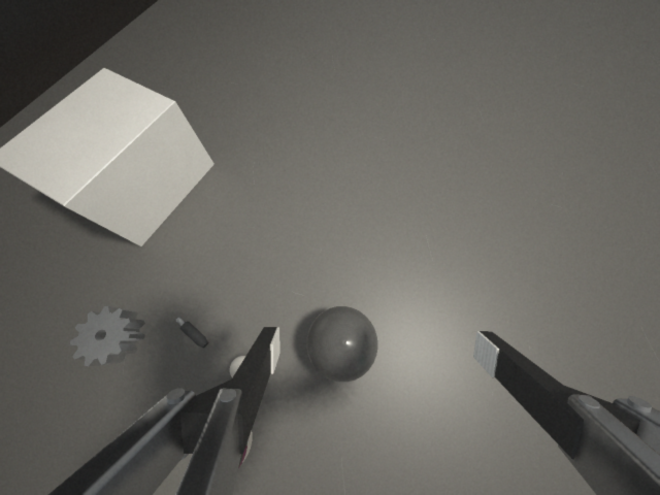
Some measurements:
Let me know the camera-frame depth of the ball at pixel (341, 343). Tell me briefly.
I'd estimate 20.9 cm.
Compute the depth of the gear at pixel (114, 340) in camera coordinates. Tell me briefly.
The camera is 24.7 cm from the gear at pixel (114, 340).
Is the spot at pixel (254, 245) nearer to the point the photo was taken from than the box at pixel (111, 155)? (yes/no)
no
